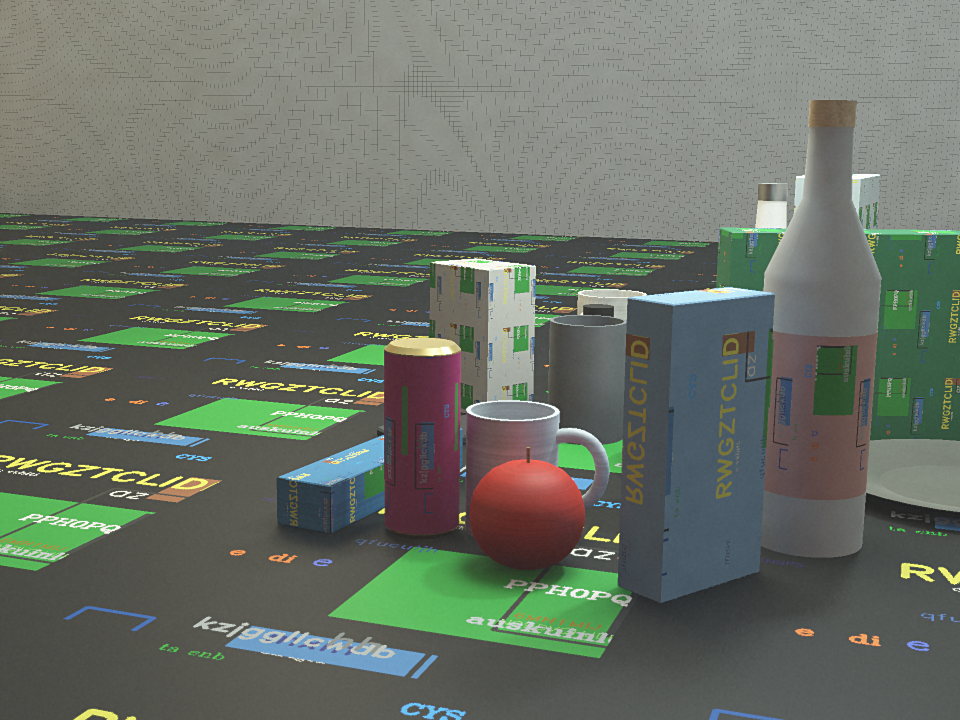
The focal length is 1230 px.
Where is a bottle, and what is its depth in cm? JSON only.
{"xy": [821, 355], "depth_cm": 80.2}
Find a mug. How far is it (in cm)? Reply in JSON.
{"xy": [588, 374], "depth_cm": 110.6}
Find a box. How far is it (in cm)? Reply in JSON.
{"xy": [487, 325], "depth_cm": 119.8}
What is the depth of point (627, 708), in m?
0.604
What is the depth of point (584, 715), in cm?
59.6
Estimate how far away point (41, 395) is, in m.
1.297
